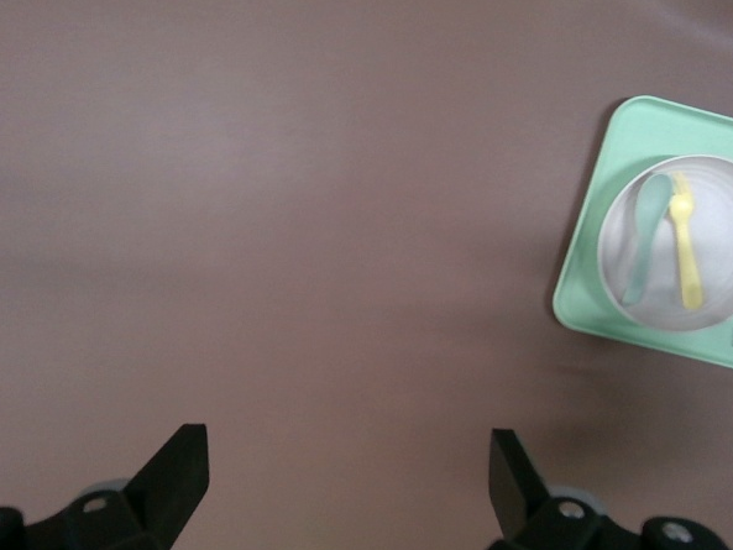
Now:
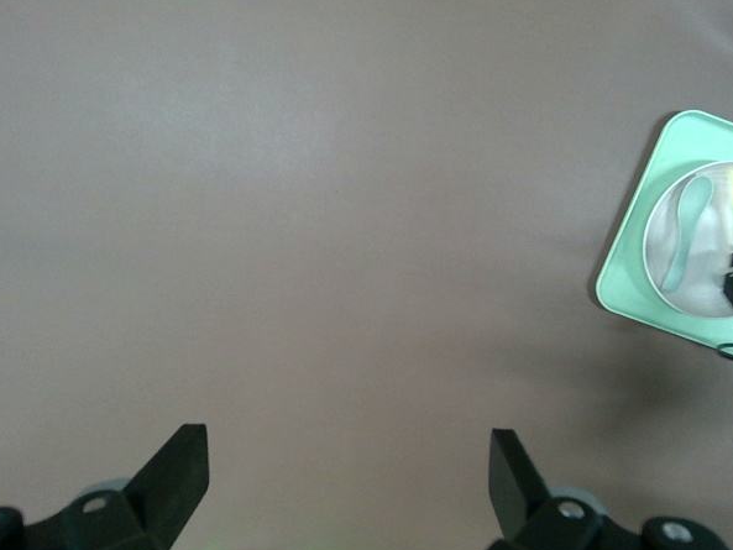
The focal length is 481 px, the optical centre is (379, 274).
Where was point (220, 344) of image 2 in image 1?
[141, 397]
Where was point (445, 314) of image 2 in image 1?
[386, 346]
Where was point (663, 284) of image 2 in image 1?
[623, 297]
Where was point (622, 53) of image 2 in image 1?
[559, 39]
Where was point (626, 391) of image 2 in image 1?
[594, 414]
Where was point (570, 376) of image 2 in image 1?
[531, 402]
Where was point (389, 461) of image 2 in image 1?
[341, 509]
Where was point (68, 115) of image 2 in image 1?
out of view
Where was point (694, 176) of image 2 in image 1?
[650, 174]
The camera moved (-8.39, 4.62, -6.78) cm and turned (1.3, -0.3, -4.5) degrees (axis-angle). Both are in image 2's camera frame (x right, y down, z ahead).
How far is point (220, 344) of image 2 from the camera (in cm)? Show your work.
Same point in image 1: (141, 397)
Lens distortion: small
Corrected for the turn = (141, 397) rotated by (-1.3, 0.3, 4.5) degrees = (133, 389)
Parallax in x = 133 − 220 = -87 px
Pixels from centre = 133 − 379 = -246 px
Depth = (focal length × move right − pixels from centre × move ahead) / parallax = (481 × (-8.39) − (-246) × (-6.78)) / (-87) = (-4035.59 − 1667.88) / (-87) = -5703.47 / (-87) = 65.6 cm
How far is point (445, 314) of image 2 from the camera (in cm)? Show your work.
Same point in image 1: (386, 346)
Lens distortion: small
Corrected for the turn = (386, 346) rotated by (-1.3, 0.3, 4.5) degrees = (382, 358)
Parallax in x = 382 − 445 = -63 px
Pixels from centre = 382 − 379 = 3 px
Depth = (focal length × move right − pixels from centre × move ahead) / parallax = (481 × (-8.39) − 3 × (-6.78)) / (-63) = (-4035.59 − (-20.34)) / (-63) = -4015.25 / (-63) = 63.7 cm
